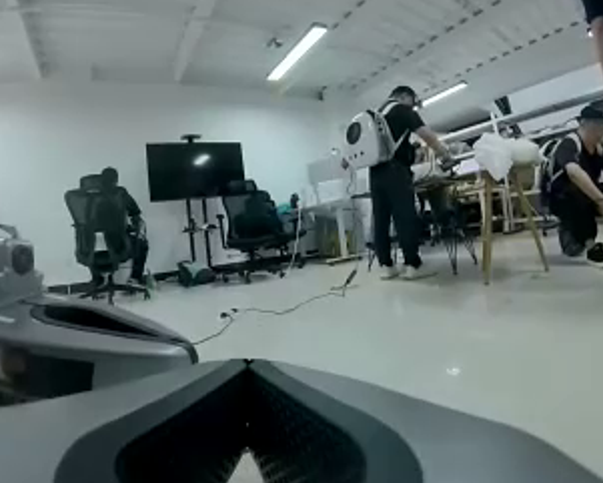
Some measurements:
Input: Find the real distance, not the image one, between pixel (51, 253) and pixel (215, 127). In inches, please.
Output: They're about 108 in apart.
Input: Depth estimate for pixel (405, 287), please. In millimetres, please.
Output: About 2072 mm.
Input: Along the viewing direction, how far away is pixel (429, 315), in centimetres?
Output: 143 cm or so.
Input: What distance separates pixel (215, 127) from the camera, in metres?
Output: Somewhere near 3.95 m.
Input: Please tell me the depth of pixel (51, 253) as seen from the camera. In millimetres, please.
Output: The camera is 2766 mm from pixel (51, 253).
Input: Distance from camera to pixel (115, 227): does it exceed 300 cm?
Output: no
